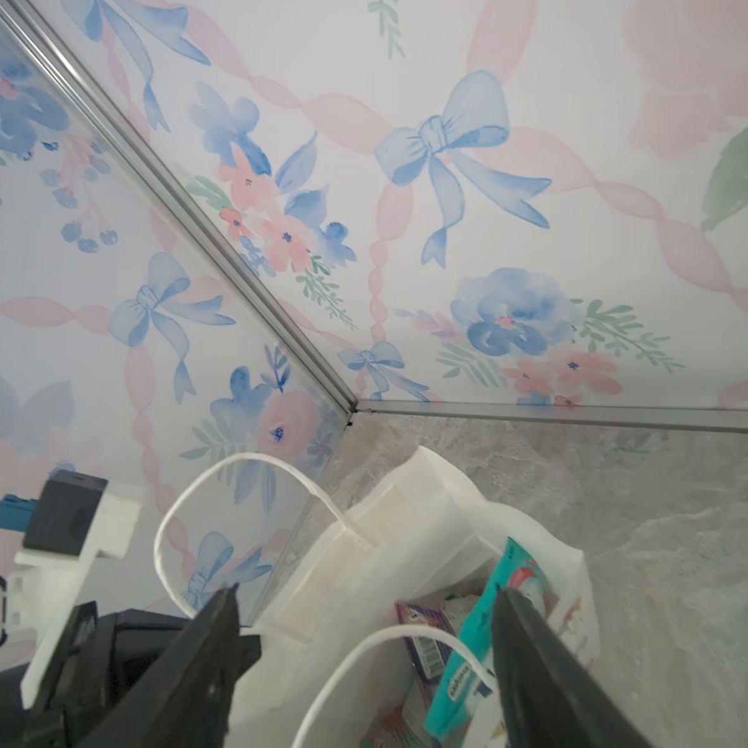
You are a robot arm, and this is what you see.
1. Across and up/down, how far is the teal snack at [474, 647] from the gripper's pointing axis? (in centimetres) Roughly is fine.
Right: 7 cm and down: 20 cm
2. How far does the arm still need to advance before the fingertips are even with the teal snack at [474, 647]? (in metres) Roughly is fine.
About 0.12 m
